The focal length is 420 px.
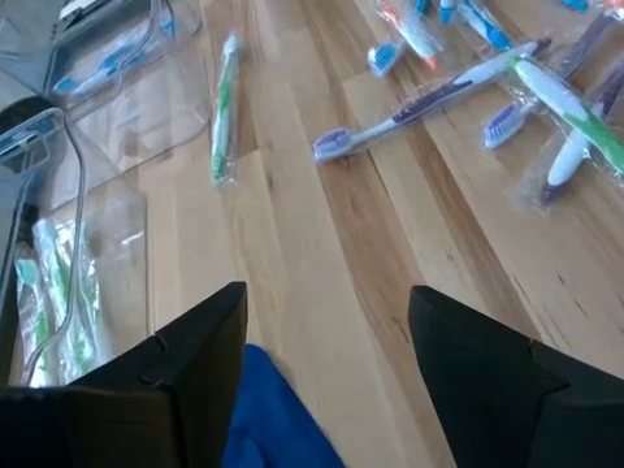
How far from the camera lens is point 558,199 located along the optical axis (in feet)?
0.836

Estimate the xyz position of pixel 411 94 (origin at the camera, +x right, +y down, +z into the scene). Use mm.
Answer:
(78, -110, 336)

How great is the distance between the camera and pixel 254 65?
0.436 metres

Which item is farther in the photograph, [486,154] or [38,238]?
[38,238]

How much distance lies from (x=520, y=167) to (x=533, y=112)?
4.3cm

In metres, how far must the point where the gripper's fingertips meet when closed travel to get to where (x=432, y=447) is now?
0.152

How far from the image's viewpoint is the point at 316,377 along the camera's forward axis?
25.8 centimetres

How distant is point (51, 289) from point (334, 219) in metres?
0.264

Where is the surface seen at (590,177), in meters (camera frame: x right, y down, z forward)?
(0.164, -0.033, 0.254)

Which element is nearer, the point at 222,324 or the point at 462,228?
the point at 222,324

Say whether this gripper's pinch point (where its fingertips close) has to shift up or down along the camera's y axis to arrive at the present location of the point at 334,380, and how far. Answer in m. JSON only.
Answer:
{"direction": "down", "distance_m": 0.068}

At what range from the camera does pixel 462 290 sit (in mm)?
251

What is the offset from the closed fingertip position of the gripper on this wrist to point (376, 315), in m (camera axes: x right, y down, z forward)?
(0.034, 0.030, 0.153)

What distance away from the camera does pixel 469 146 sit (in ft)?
0.965

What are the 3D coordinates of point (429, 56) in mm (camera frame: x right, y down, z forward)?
(92, -139, 334)

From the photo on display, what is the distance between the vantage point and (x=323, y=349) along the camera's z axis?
265 millimetres

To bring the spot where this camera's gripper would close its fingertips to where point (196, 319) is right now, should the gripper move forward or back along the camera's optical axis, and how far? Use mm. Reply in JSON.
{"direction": "back", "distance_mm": 28}

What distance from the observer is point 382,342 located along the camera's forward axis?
0.832 feet

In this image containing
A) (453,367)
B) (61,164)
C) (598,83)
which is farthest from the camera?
(61,164)

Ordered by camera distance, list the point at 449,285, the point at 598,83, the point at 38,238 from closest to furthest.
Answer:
the point at 449,285 < the point at 598,83 < the point at 38,238

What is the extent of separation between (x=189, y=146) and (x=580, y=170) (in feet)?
1.073

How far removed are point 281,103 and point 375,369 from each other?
25.6 cm

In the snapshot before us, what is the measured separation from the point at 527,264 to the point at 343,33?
0.918 feet

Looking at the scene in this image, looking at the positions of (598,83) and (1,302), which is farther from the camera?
(1,302)

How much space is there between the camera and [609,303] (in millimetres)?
220

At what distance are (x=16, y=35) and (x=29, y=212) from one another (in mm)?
274

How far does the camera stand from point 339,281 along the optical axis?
283 millimetres
